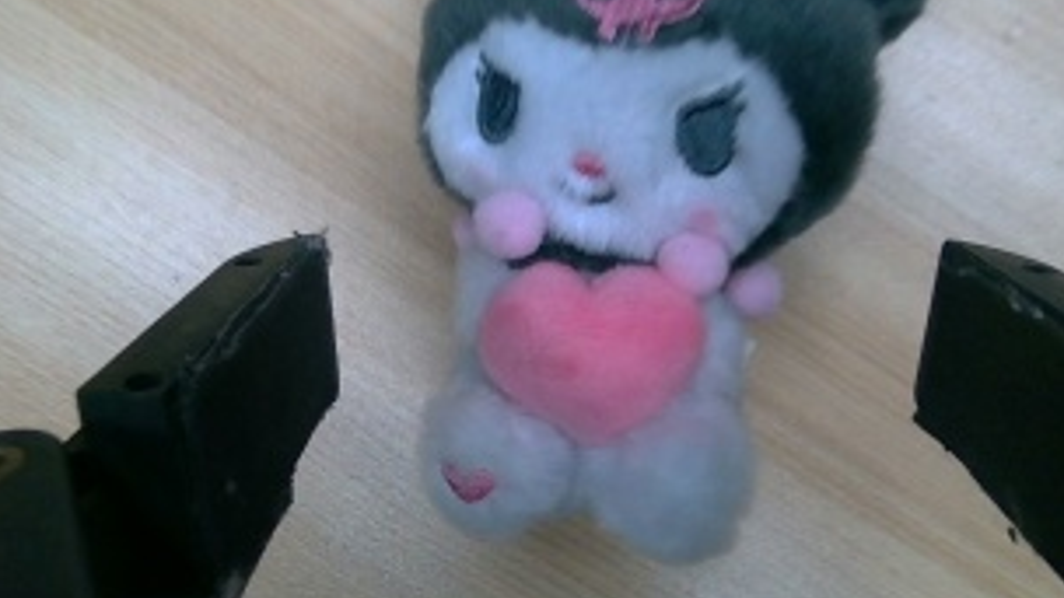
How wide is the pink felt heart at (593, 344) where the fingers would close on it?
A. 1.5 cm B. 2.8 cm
B
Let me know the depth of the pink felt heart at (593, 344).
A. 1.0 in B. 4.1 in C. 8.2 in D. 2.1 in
B
